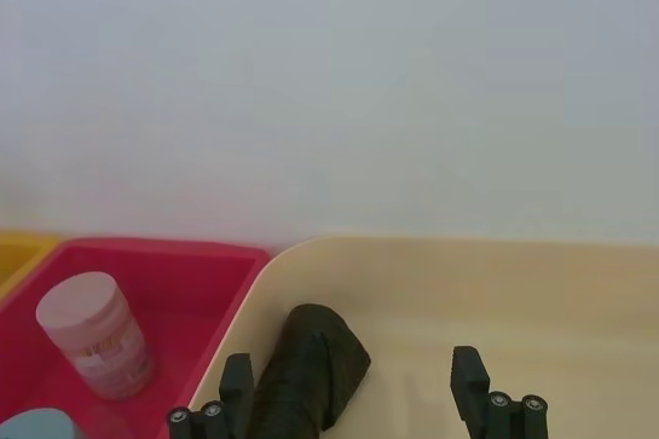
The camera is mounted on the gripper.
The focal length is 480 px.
distance camera the pink jar at (x=85, y=316)
Give it in centimeters.
28.4 cm
Whats the length of the pink jar at (x=85, y=316)
Give it in centimeters.
8.8 cm
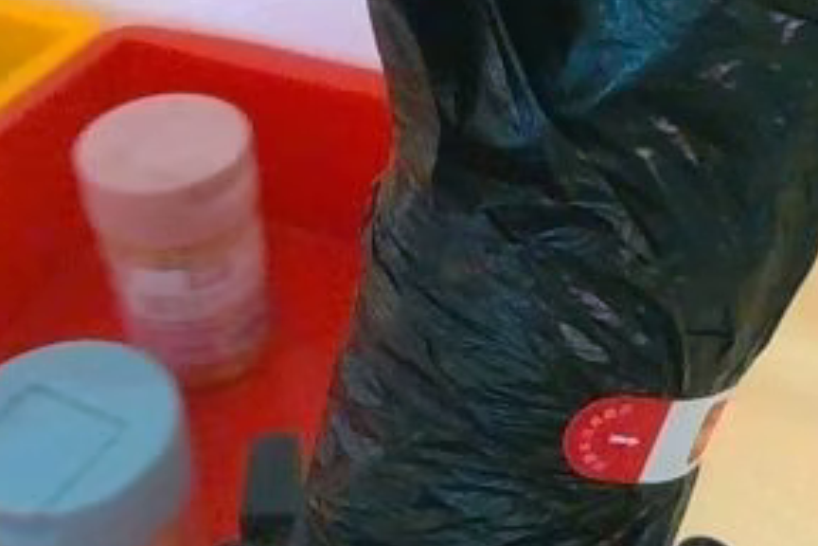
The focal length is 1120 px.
distance camera the pink jar at (x=166, y=169)
Give it in centimeters.
30.9 cm
